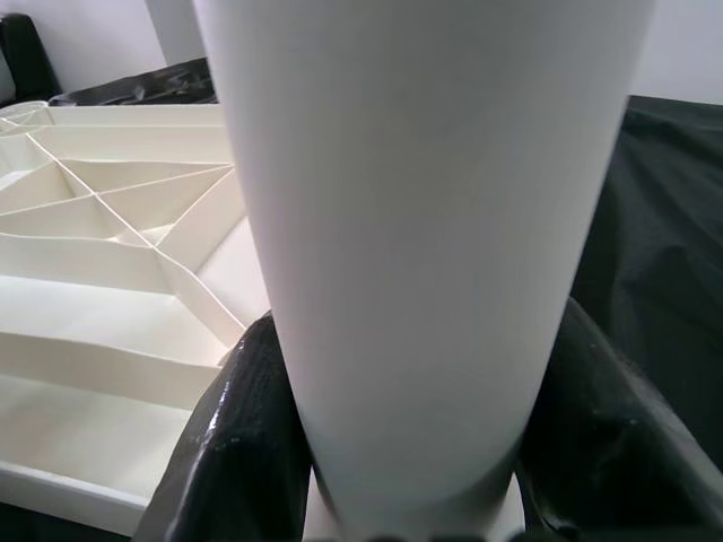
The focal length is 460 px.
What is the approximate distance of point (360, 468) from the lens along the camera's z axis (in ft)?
0.204

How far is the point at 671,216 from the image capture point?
13.55 inches

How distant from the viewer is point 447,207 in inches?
1.94

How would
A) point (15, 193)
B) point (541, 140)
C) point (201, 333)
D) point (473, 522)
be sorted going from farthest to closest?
point (15, 193)
point (201, 333)
point (473, 522)
point (541, 140)

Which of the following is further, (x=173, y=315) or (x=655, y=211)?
(x=655, y=211)

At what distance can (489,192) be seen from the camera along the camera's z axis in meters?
0.049

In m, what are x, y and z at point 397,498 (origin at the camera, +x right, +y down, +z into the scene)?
(0.005, 0.033, 0.064)

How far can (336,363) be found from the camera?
0.180ft

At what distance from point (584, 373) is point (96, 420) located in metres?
0.190

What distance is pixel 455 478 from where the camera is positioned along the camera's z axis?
62 mm

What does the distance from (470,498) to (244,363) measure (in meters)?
0.038

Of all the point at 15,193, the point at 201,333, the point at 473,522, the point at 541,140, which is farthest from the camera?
the point at 15,193

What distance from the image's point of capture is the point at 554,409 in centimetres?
6.1

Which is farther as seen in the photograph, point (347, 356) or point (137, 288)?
point (137, 288)

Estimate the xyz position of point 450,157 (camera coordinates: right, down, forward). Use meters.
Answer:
(0.009, -0.011, 0.047)

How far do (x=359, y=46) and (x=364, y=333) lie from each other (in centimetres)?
3.0

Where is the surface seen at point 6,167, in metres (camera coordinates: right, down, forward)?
(-0.298, -0.082, 0.382)

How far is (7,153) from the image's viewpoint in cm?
39.2

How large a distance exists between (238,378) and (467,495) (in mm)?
36

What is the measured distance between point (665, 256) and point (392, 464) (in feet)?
1.035

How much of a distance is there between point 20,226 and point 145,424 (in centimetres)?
17.1

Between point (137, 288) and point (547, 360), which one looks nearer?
point (547, 360)

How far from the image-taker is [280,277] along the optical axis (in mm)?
54
